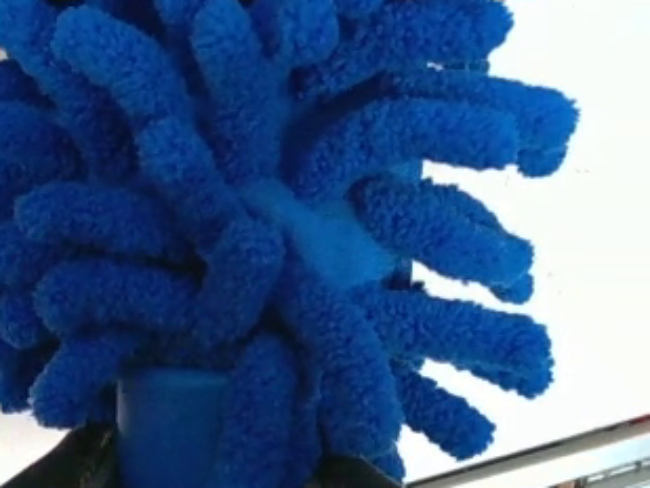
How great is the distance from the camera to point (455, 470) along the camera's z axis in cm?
30.0

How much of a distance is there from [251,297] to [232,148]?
18mm

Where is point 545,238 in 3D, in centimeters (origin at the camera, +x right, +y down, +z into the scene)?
(7.9, -0.1, 31.2)

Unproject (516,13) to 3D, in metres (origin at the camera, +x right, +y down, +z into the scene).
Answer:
(0.067, -0.082, 0.315)

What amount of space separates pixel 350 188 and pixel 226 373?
0.095 feet

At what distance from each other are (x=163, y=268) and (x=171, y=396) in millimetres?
16

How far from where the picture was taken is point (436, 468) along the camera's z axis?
29.7 centimetres

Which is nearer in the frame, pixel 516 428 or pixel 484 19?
pixel 484 19

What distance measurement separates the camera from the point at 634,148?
1.062 feet

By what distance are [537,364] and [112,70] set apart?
2.47 inches

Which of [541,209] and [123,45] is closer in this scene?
[123,45]

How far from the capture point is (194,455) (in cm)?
10.0

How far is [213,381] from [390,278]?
1.17 inches

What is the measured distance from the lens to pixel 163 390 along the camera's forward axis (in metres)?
0.101

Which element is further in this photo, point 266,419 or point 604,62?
point 604,62

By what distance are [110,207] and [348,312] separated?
3.2 cm

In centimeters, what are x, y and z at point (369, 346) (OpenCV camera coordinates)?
(0.5, 1.3, 10.4)

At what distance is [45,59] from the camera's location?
0.334 ft

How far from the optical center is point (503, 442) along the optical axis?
0.304 m

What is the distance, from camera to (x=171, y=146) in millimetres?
97

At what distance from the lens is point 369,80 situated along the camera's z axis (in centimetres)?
10.8
